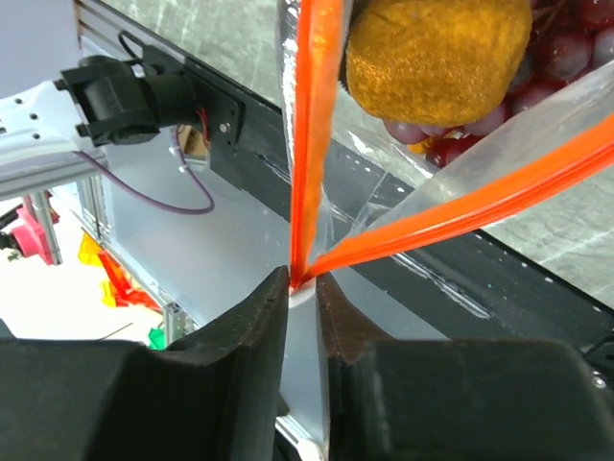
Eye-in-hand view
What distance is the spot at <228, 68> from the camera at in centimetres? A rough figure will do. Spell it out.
Forty-four centimetres.
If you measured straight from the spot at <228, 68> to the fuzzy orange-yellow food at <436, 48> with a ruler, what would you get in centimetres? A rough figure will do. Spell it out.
Thirty-four centimetres.
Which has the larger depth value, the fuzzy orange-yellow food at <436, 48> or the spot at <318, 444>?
The spot at <318, 444>.
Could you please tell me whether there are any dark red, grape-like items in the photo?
Yes, there are dark red, grape-like items near the top right.
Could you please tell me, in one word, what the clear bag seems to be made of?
Plastic
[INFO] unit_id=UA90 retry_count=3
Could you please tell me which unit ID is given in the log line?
The unit ID given in the log line is UA90.
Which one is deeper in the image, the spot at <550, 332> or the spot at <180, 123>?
The spot at <180, 123>.
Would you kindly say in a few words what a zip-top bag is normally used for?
Storing food or small items
